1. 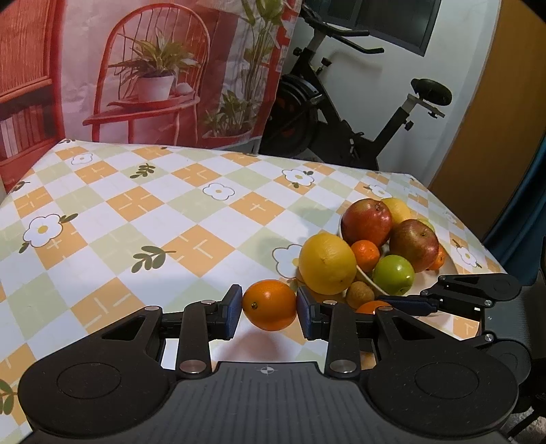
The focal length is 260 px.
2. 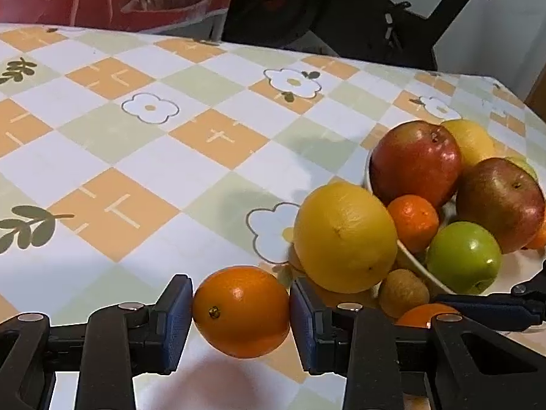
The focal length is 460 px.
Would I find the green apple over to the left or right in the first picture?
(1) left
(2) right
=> (2)
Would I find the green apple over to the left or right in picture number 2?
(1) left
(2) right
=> (2)
